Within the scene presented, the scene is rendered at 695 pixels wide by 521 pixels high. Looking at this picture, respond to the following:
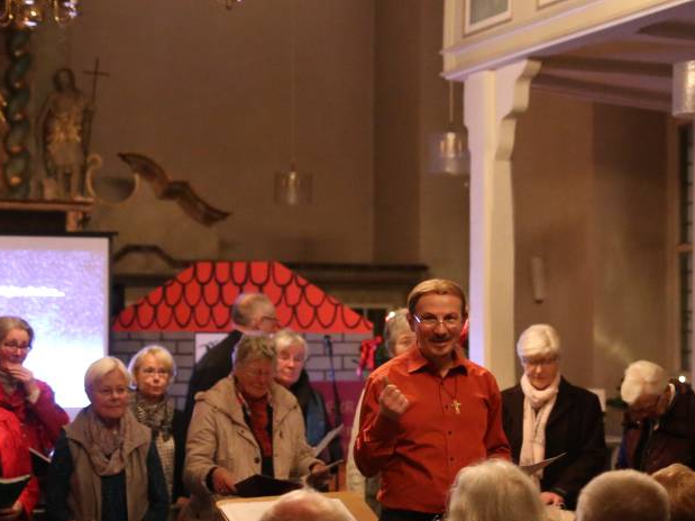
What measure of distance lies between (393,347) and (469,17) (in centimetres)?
238

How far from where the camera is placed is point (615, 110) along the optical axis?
45.5ft

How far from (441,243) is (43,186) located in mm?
3292

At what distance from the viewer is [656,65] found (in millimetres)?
9655

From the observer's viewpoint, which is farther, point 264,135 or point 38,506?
point 264,135

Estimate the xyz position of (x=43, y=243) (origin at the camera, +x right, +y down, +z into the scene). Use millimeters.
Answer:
(-2265, -124, 12519)

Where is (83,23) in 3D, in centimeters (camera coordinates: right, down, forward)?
(-220, -198, 1416)

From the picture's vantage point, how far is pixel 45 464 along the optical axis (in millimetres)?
6240

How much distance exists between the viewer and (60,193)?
13414 millimetres

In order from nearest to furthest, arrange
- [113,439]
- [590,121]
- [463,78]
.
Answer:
1. [113,439]
2. [463,78]
3. [590,121]

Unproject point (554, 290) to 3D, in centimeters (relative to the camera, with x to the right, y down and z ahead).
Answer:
(175, 25, 1394)

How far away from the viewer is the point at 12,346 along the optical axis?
246 inches

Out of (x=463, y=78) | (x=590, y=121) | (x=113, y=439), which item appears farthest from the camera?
(x=590, y=121)

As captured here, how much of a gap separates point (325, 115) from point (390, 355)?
6723 millimetres

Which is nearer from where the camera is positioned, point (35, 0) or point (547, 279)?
point (35, 0)

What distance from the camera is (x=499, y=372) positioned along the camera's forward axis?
888 cm

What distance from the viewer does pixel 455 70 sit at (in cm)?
934

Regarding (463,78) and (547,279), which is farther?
(547,279)

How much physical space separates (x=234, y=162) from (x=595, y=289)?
3372 millimetres

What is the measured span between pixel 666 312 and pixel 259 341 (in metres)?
8.58

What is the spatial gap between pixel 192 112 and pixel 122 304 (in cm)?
213

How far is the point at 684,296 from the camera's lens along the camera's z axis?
45.6ft

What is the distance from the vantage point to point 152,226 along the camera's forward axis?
551 inches
